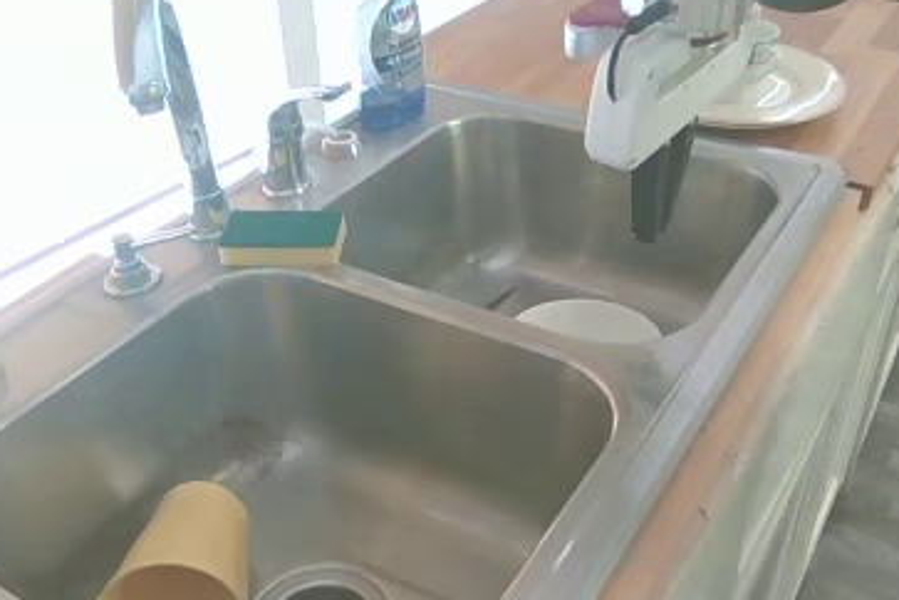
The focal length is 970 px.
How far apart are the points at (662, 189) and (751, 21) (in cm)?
14.2
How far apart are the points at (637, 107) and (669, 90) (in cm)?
4.7
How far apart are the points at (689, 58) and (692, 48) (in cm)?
1.5
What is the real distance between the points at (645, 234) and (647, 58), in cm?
17.6
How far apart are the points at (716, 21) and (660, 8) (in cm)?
3.7
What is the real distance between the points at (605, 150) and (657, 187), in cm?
9.2
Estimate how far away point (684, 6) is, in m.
0.615
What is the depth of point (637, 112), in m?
0.609
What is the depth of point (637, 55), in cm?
60.2
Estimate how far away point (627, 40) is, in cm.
60.0
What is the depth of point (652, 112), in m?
0.628
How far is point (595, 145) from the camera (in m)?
0.630
